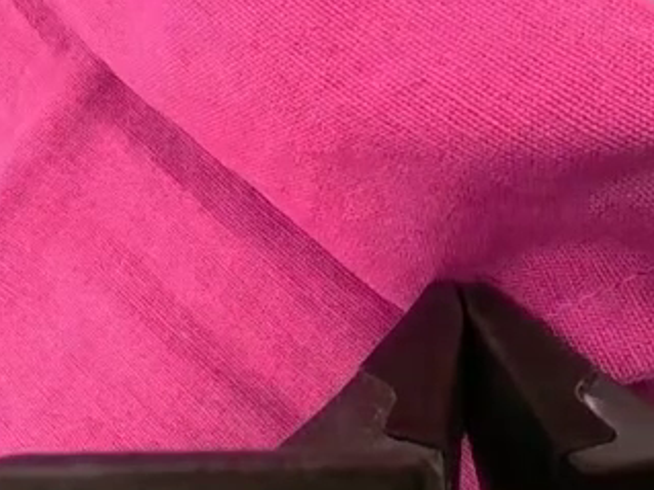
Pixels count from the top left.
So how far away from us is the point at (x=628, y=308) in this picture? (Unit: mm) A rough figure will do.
93
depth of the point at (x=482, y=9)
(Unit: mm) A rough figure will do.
95
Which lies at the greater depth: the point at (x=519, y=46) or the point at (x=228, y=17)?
point at (x=228, y=17)
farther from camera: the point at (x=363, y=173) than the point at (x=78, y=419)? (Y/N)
N
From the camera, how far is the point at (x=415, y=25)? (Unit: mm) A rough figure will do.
99
